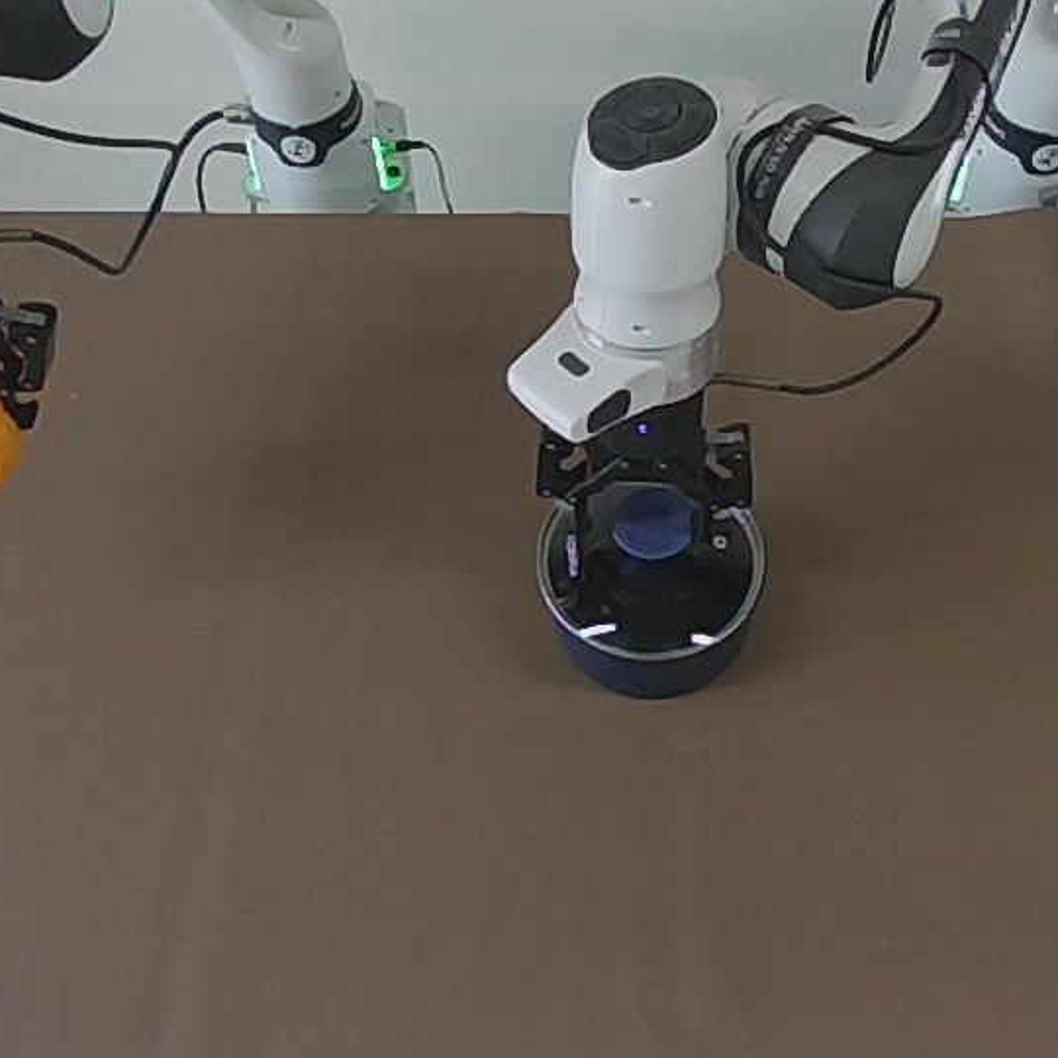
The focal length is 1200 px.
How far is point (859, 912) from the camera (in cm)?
83.7
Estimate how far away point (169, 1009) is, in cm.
79.4
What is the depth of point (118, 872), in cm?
84.6
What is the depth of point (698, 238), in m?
0.65
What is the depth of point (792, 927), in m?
0.83
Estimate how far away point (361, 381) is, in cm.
111.2
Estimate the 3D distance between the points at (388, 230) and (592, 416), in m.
0.61
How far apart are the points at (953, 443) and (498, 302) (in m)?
0.45
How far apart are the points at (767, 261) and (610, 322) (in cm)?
9.8
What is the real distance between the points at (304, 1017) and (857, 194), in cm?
63.3
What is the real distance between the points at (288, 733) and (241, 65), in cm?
70.0
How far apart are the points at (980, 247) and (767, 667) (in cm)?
52.7
